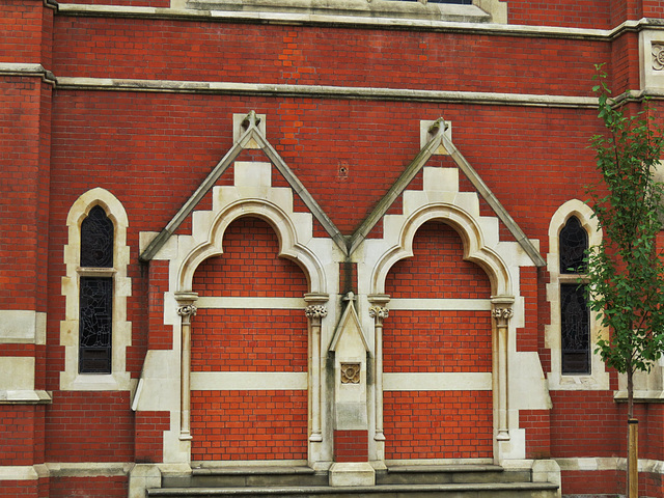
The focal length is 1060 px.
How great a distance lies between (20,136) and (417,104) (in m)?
5.67

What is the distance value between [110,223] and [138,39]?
2.65 meters

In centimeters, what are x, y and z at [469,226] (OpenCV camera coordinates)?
(197, -32, 1524)

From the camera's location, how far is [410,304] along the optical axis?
15.3m

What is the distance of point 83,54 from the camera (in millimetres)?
14914

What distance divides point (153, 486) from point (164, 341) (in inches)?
75.1

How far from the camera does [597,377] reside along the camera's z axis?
1577cm

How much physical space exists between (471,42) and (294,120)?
2989 millimetres

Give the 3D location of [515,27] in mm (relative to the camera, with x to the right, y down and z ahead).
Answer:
(2751, -3328, 15945)

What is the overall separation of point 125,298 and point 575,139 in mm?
7086

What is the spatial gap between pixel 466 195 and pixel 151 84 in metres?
4.73

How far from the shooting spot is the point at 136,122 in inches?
588

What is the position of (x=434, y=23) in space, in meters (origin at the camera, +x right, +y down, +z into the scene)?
(1.52, -3.35, 15.77)

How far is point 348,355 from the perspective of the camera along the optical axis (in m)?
14.6

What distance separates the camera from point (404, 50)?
1573 centimetres

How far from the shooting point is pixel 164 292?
14.4 m

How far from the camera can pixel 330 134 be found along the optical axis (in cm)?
1541

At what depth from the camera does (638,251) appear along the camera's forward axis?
41.1 ft
